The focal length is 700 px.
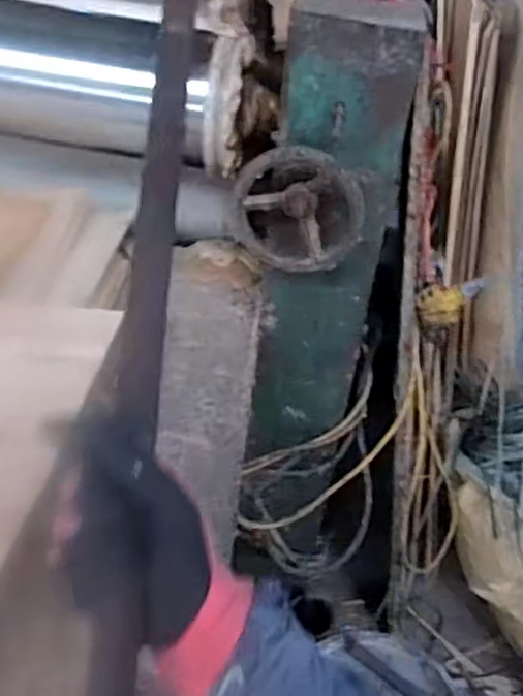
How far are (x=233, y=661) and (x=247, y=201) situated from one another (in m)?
0.620

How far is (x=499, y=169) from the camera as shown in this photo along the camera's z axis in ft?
3.749

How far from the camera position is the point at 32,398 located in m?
0.755

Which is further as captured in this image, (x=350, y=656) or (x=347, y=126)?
(x=350, y=656)

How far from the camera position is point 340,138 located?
86.4cm

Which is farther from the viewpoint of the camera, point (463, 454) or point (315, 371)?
point (463, 454)

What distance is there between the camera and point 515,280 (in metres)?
1.346

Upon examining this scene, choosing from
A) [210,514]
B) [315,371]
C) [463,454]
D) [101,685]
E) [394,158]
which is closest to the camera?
[101,685]

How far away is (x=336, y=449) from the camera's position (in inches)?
47.78

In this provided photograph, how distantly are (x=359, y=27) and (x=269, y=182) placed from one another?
0.230 m

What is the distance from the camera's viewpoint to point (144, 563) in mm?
371

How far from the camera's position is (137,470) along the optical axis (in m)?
0.377

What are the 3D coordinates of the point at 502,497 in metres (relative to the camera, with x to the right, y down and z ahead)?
(0.479, 0.296, 1.358)

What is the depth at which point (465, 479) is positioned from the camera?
1.379 meters

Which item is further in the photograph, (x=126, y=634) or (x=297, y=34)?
(x=297, y=34)

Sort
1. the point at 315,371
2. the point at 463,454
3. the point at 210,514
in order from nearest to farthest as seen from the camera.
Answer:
the point at 210,514
the point at 315,371
the point at 463,454

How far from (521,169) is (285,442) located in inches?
23.58

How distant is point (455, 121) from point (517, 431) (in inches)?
24.53

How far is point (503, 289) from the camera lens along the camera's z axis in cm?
131.1

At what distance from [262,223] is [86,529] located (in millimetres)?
684

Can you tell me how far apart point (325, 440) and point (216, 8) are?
0.707 metres

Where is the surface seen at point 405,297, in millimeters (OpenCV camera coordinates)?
(214, -75, 1023)

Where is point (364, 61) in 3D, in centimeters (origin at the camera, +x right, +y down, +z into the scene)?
(12.1, -33.6, 81.2)
